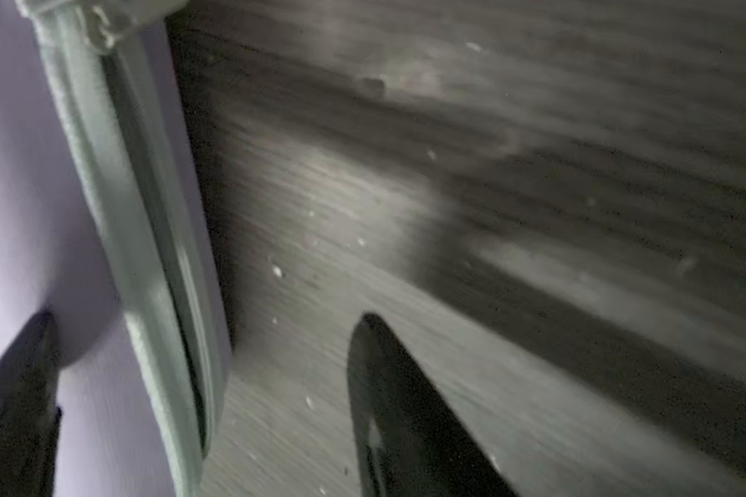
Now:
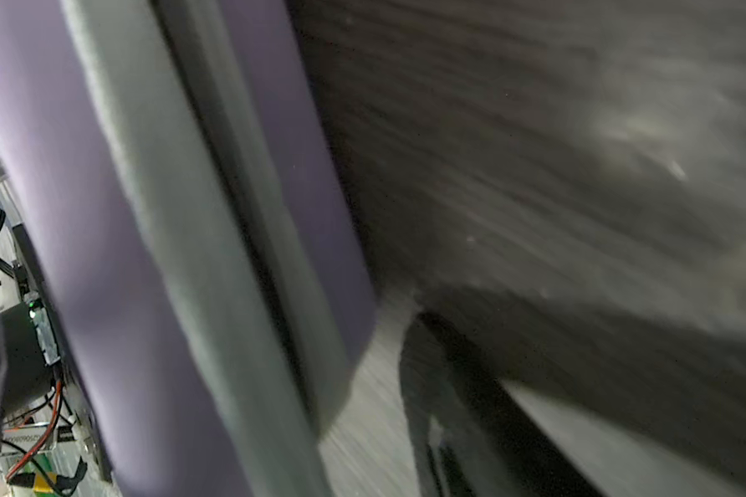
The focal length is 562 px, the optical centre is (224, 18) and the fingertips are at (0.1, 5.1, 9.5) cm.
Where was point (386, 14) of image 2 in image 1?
[241, 54]
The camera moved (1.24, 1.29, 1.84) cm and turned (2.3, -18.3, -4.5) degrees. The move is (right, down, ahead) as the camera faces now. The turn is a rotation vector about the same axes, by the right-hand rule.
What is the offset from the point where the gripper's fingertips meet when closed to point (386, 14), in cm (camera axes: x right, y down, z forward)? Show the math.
Match in image 1: (241, 54)
Lens distortion: small
With the camera's turn undone = (241, 54) rotated by (-2.3, 18.3, 4.5) degrees = (425, 89)
Shift in y = 89 - 14 = 75 px
Pixels from centre = 89 - 18 = 71 px
Depth = (focal length × move down - pixels from centre × move ahead) / shift = (562 × 1.29 - 71 × 1.84) / 75 = (724.98 - 130.64) / 75 = 594.34 / 75 = 7.9 cm
Right of the camera = (x - centre x) × depth / focal length = (386 - 224) × 7.9 / 562 = 2.3 cm
Down from the camera = (y - centre y) × depth / focal length = (14 - 18) × 7.9 / 562 = -0.1 cm
Offset = (right, down, depth) - fingertips = (2.3, -0.1, 7.9) - (0.1, 5.1, 9.5) = (2.2, -5.2, -1.6) cm
Between the fingers? no
